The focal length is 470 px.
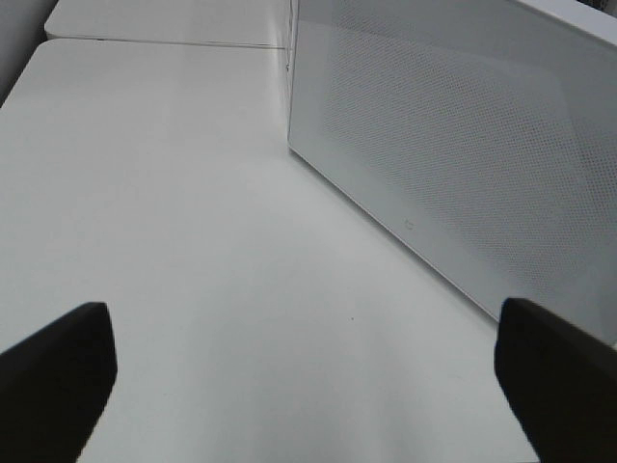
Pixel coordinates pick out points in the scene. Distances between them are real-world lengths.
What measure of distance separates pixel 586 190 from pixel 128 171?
42.6 cm

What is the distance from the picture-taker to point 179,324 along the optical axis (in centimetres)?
40.3

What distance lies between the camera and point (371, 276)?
44.5 cm

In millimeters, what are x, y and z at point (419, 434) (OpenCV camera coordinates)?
(84, 166, 356)

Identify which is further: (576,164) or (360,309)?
(360,309)

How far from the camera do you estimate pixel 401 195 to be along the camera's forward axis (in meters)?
0.429

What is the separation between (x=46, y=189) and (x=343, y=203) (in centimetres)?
30.6

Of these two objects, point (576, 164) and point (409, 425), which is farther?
point (409, 425)

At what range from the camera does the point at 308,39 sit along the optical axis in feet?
1.422

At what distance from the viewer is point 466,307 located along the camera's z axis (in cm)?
43.1

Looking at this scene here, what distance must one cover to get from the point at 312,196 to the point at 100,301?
0.744 feet

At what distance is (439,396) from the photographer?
0.376 meters

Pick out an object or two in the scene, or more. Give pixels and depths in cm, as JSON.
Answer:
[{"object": "microwave door", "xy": [453, 164], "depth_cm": 36.5}]

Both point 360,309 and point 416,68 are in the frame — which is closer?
point 416,68

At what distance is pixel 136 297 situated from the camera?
416mm

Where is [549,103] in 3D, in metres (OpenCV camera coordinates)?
(0.144, -0.064, 0.286)

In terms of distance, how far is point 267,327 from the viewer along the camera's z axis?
406 mm

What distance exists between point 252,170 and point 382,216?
0.156 meters
